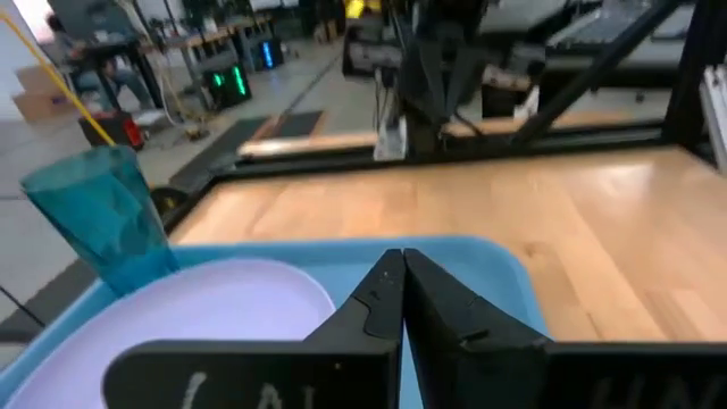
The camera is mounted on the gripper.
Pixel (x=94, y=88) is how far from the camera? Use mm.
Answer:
3744 millimetres.
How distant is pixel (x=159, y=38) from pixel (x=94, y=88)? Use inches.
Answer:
34.6 inches.
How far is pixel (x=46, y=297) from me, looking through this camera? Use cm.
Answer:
183.4 centimetres.
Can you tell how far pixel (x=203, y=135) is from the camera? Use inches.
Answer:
142.9 inches.
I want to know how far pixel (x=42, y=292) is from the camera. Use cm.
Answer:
187.8 centimetres.
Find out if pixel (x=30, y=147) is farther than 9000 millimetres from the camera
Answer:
No.
